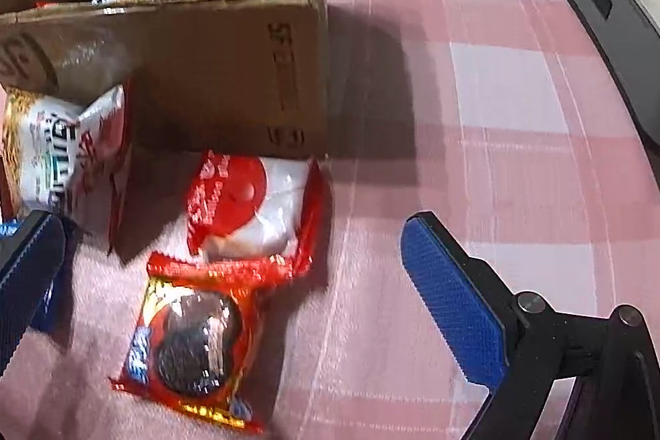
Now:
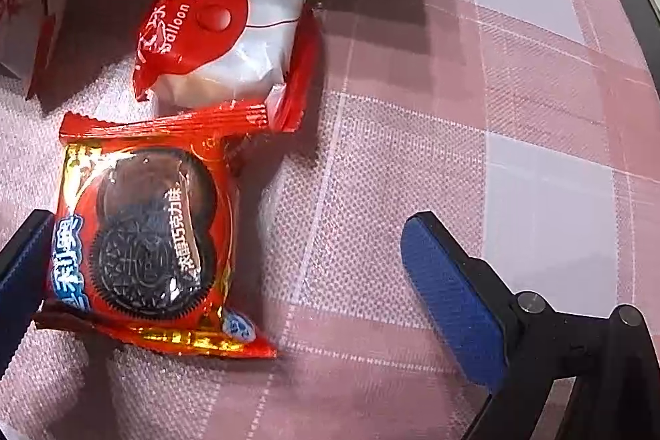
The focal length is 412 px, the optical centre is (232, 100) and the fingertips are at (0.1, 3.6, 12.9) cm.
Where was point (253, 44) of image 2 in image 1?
[271, 210]
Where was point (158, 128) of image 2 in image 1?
[209, 271]
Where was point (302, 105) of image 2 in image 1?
[311, 251]
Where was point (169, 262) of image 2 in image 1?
[203, 363]
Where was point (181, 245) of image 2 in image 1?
[212, 354]
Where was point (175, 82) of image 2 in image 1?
[218, 241]
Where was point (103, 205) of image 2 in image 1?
[167, 323]
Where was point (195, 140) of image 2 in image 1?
[233, 286]
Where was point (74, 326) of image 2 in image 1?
[137, 394]
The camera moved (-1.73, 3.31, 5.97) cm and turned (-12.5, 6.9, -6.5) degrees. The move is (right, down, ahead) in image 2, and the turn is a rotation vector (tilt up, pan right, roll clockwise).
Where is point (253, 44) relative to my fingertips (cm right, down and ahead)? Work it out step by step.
Same point in image 1: (271, 210)
Lens distortion: small
With the camera's turn undone = (271, 210) rotated by (12.5, -6.9, 6.5) degrees = (213, 118)
Shift in y = 118 − 44 = 74 px
Pixels from centre = 118 − 100 = 18 px
Depth = (focal length × move down − pixels from centre × move ahead) / shift = (412 × 3.31 − 18 × 5.97) / 74 = (1363.72 − 107.46) / 74 = 1256.26 / 74 = 17.0 cm
Right of the camera = (x − centre x) × depth / focal length = (253 − 232) × 17.0 / 412 = 0.9 cm
Down from the camera = (y − centre y) × depth / focal length = (44 − 100) × 17.0 / 412 = -2.3 cm
From the fingertips = (right, down, depth) − fingertips = (0.9, -2.3, 17.0) − (0.1, 3.6, 12.9) = (0.8, -5.9, 4.1) cm
Between the fingers? no
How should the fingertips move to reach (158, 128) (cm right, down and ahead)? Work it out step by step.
Same point in image 1: (209, 271)
Lens distortion: too large to triangulate
Depth ≈ 13.3 cm
Right of the camera = (x − centre x) × depth / focal length = (158 − 232) × 13.3 / 412 = -2.4 cm
Down from the camera = (y − centre y) × depth / focal length = (128 − 100) × 13.3 / 412 = 0.9 cm
From the fingertips = (right, down, depth) − fingertips = (-2.4, 0.9, 13.3) − (0.1, 3.6, 12.9) = (-2.5, -2.7, 0.4) cm
Between the fingers? no
